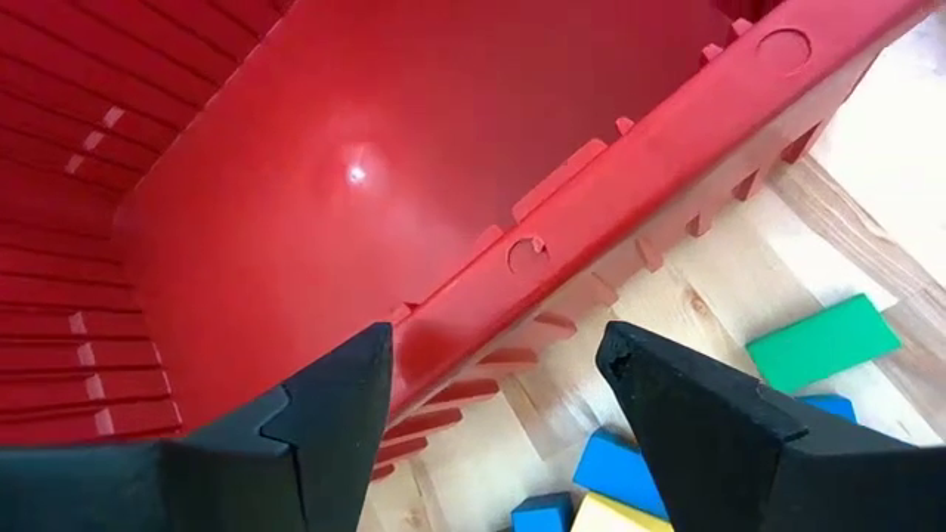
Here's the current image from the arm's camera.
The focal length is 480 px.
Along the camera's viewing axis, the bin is 361 millimetres out.
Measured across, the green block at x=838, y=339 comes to 29 millimetres.
